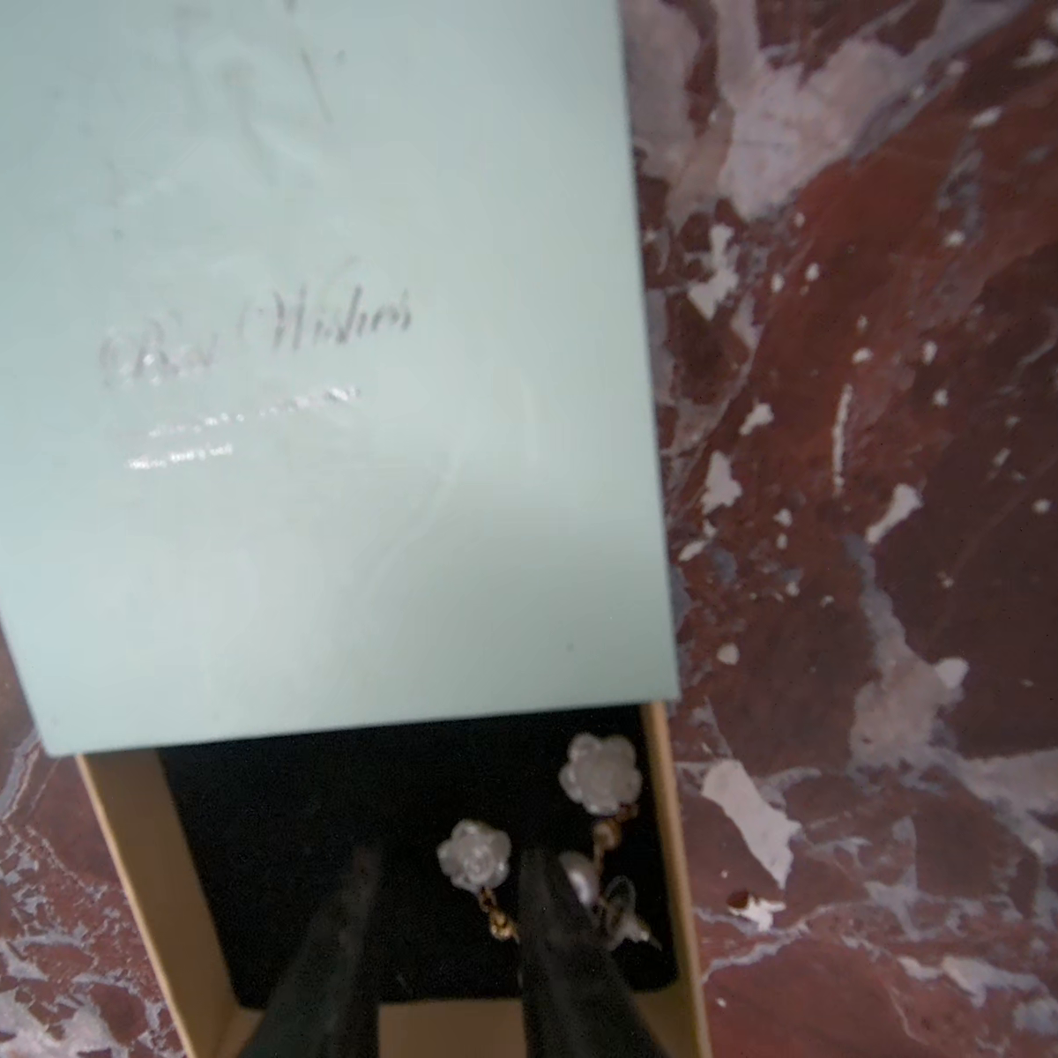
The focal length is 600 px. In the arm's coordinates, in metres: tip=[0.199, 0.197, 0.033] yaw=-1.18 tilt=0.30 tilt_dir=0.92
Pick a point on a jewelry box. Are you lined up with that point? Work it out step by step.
Jewelry box: at (242, 368)
Where the gripper would land: (451, 861)
Gap right in the image ≈ -0.024 m
Gap up in the image ≈ 0.073 m
Image right, in the arm's axes = (cos(yaw), sin(yaw)) = (cos(-1.18), sin(-1.18)) = (0.381, -0.925)
Image up, in the arm's axes = (-sin(yaw), cos(yaw)) = (0.925, 0.381)
Move = gap right · image right + gap up · image up = -0.024 · (0.381, -0.925) + 0.073 · (0.925, 0.381) = (0.058, 0.050) m
New position = tip + move = (0.199, 0.197) + (0.058, 0.050) = (0.257, 0.247) m
Distance to move = √(0.058² + 0.050²) = 0.077 m
Lined up (within 0.02 m)? 0.077 ≥ 0.02, so no
